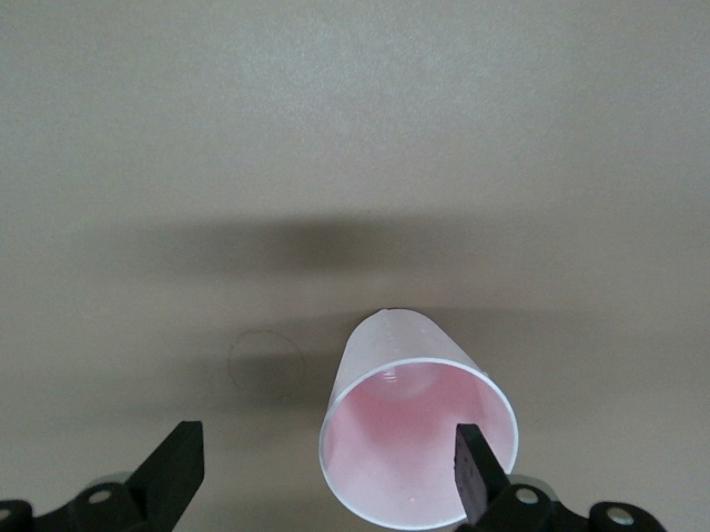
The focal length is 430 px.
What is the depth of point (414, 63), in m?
0.20
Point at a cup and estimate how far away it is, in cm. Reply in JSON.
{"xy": [407, 385], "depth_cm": 24.4}
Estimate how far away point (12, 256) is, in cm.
21.9
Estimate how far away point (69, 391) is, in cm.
24.0
